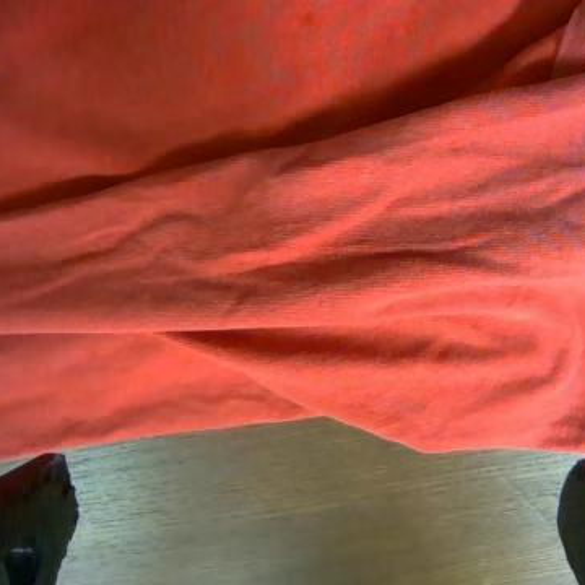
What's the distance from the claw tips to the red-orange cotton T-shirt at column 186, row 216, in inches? 4.9
